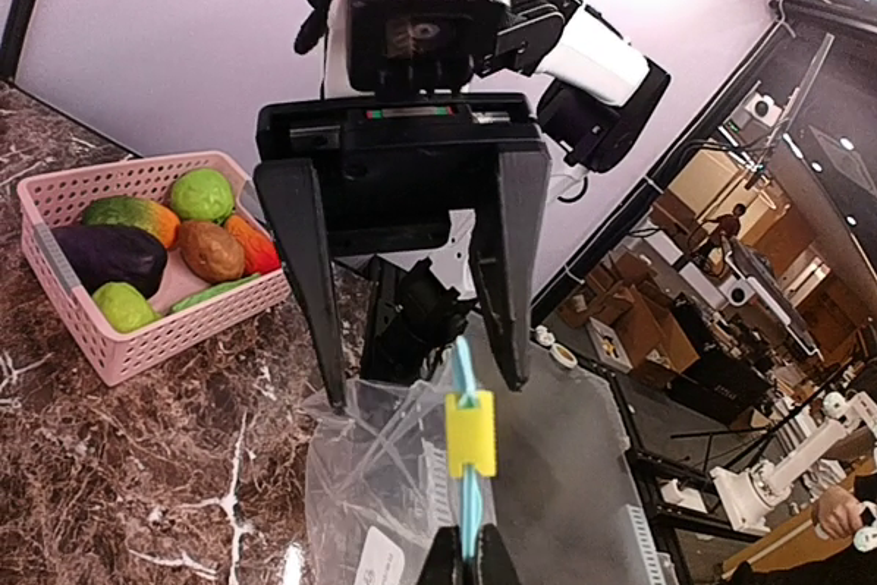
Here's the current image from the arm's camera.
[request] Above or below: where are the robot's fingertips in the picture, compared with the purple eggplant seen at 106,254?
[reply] below
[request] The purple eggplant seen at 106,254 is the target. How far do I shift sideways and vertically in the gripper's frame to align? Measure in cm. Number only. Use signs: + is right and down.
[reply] [-32.8, 4.9]
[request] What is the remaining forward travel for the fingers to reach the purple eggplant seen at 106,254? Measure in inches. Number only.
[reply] 11.8
